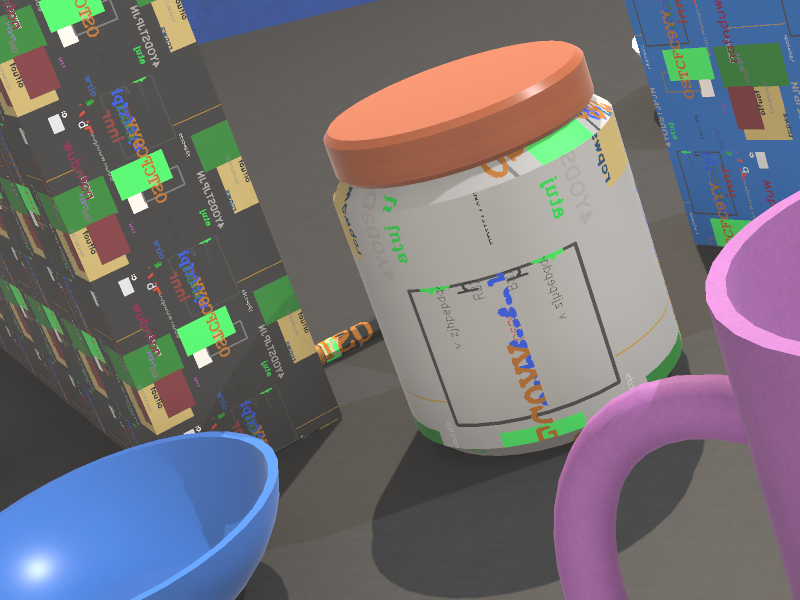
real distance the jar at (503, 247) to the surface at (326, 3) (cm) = 399
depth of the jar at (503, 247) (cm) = 42
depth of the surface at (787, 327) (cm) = 24
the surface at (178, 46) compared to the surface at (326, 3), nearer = surface at (178, 46)
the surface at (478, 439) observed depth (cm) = 45
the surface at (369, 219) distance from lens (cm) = 43
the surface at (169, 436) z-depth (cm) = 49
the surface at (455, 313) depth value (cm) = 43
